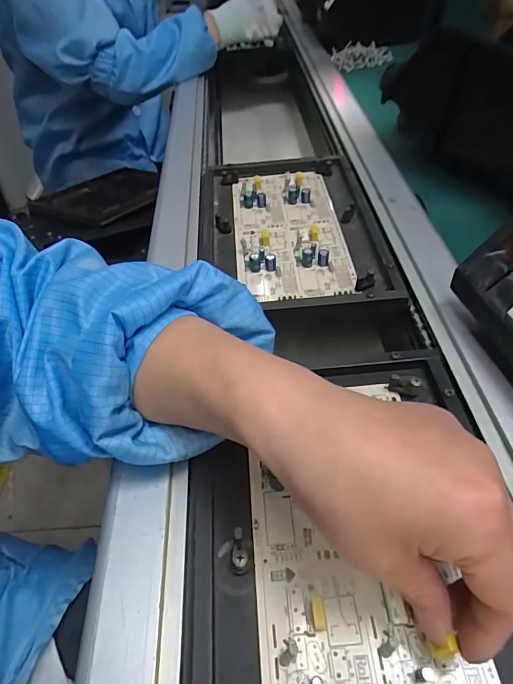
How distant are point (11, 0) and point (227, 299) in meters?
0.678

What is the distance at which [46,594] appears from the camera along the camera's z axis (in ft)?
1.274

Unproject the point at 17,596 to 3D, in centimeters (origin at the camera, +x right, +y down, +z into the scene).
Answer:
(-21.3, 22.6, 38.5)

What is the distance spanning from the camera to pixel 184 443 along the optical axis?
248 millimetres

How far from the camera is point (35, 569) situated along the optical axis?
1.362 ft

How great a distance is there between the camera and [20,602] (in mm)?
379

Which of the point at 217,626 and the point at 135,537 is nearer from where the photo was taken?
the point at 217,626

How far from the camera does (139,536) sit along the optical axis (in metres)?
0.236

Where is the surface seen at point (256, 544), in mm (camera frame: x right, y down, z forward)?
(0, 110, 235)

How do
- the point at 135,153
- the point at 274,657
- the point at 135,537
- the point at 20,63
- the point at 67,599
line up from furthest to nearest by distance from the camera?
1. the point at 135,153
2. the point at 20,63
3. the point at 67,599
4. the point at 135,537
5. the point at 274,657

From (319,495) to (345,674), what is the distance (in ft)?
0.327

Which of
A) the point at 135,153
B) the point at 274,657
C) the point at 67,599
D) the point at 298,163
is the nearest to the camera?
the point at 274,657

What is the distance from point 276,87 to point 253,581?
1.102 m

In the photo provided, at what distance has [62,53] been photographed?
0.662 meters

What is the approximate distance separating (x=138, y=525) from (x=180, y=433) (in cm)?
5.4

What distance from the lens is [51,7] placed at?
0.622m

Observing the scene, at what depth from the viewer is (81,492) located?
1.132 meters

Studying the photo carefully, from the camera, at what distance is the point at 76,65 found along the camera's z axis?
26.53 inches

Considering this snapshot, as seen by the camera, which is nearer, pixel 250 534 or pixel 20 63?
pixel 250 534

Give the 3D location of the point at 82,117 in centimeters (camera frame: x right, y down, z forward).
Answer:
(-33.3, -43.0, 82.7)

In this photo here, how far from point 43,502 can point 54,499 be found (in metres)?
0.027

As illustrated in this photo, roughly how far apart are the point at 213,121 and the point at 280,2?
1.873 feet

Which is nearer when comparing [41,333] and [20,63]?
[41,333]
